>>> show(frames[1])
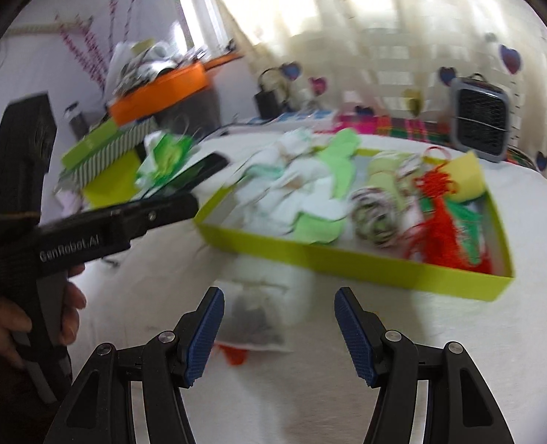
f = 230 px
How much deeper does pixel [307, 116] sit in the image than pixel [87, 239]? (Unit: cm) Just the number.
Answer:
37.0
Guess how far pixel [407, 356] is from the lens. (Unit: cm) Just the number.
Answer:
5.7
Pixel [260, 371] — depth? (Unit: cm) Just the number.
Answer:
12.7
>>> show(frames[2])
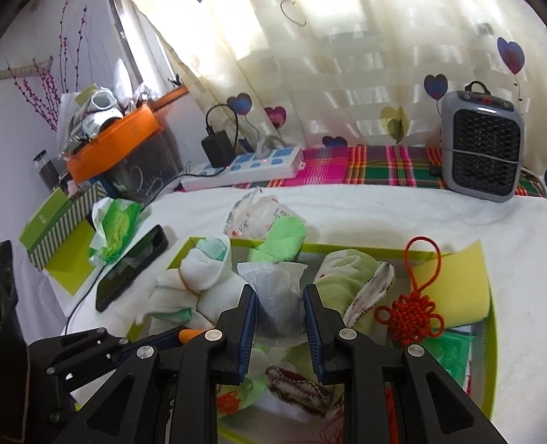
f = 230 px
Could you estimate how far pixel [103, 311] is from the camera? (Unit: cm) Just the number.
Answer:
24.2
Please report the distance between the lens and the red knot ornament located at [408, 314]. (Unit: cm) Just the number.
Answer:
10.7
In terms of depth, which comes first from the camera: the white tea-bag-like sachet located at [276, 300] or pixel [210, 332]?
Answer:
pixel [210, 332]
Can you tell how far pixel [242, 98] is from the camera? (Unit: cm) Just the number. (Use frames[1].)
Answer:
57.0
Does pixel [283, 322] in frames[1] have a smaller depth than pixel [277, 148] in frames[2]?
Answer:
Yep
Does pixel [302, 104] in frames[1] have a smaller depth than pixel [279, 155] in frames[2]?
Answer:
Nope
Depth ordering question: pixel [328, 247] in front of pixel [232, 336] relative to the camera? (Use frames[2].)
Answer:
Nope
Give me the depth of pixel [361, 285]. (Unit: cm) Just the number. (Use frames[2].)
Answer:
12.9
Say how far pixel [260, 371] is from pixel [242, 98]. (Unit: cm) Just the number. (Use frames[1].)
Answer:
63.4
